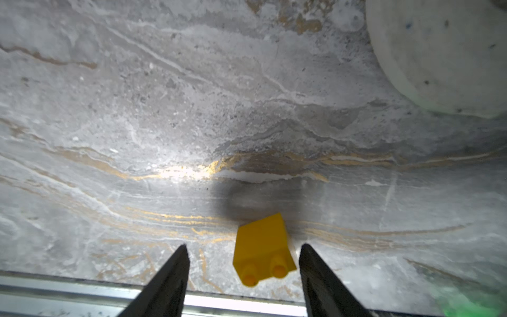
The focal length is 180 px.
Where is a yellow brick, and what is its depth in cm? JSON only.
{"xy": [263, 260], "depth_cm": 9.6}
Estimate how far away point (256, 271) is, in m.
0.096
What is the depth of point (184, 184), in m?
0.119
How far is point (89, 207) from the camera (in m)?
0.129
